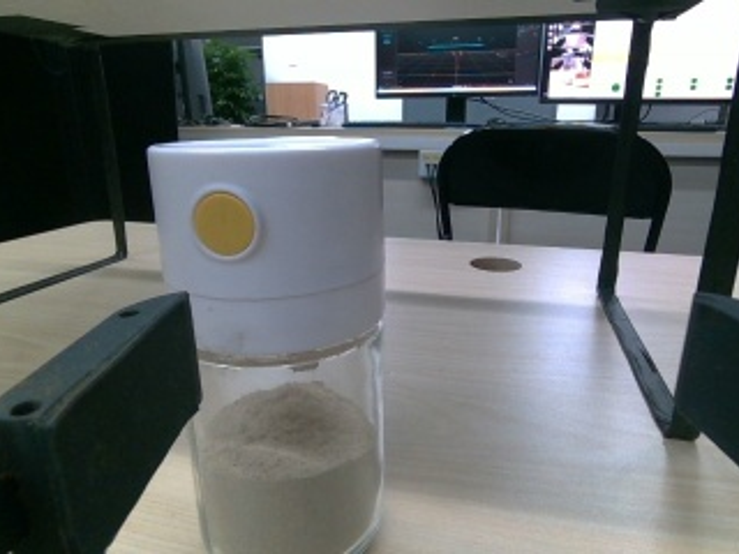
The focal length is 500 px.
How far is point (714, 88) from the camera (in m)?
1.590
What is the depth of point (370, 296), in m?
0.140
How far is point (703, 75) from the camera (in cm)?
158.8
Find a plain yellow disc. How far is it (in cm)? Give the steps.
Location: (225, 225)
Opposite edges: (201, 200), (247, 245)
Size in pixels = √((247 − 201)² + (245 − 200)²) = 64 px
True size ≈ 1.5 cm
Depth = focal length × true size / size in pixels = 500 × 1.5 / 64 = 11.7 cm
